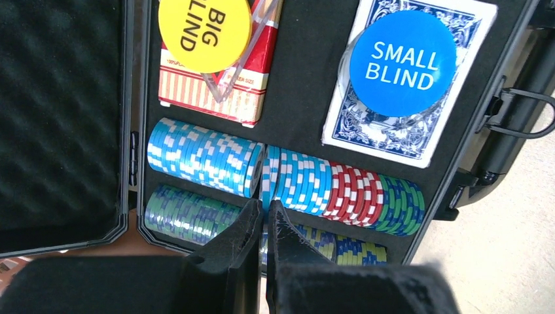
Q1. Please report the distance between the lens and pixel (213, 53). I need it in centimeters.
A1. 14.7 centimeters

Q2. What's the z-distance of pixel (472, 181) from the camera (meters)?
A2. 0.175 meters

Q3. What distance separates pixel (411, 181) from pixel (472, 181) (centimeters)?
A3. 3.7 centimeters

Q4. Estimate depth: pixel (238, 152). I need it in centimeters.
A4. 17.7 centimeters

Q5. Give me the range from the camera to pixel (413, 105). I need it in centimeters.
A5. 14.2 centimeters

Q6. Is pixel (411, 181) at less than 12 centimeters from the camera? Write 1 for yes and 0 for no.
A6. 0

